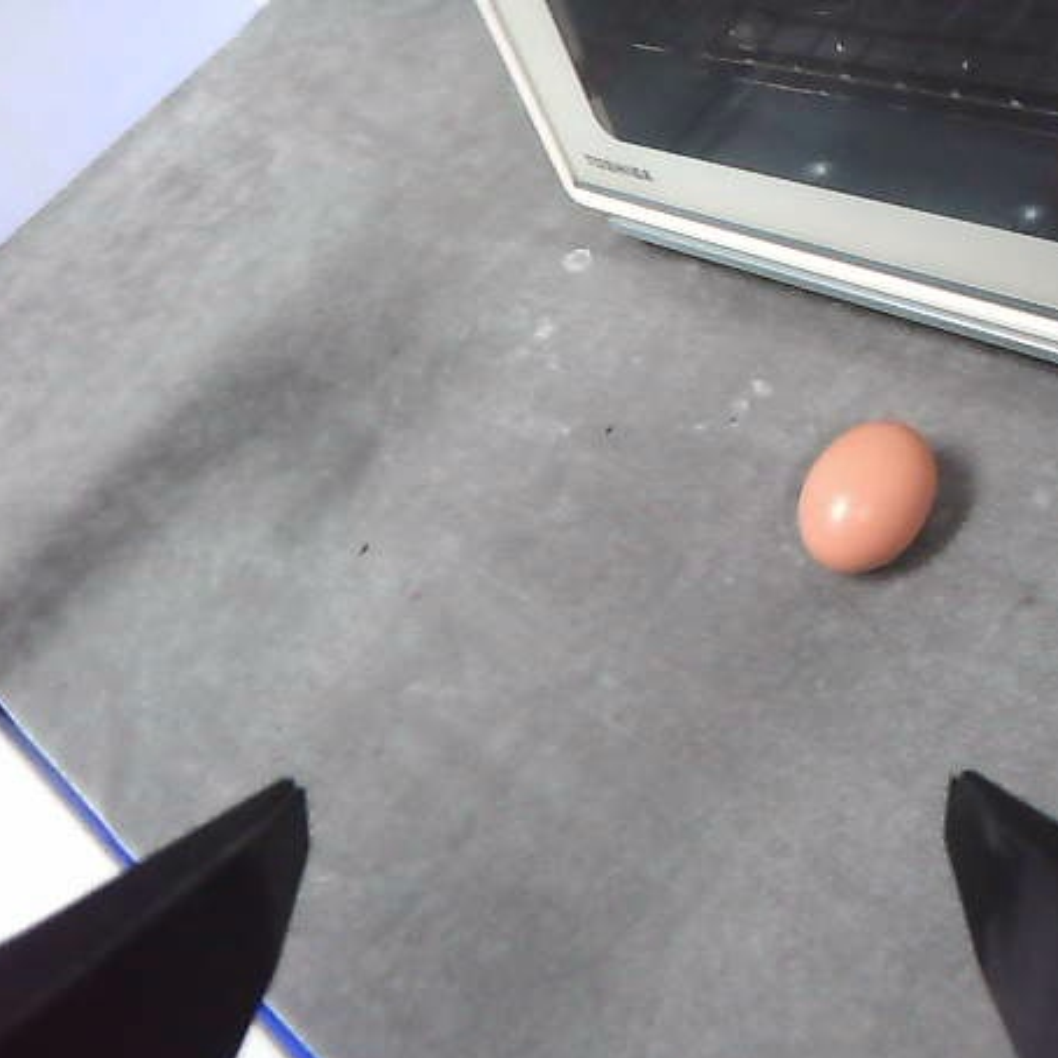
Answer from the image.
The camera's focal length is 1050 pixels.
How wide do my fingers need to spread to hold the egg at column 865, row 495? 5.6 cm
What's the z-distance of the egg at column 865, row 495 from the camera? 35.6 cm
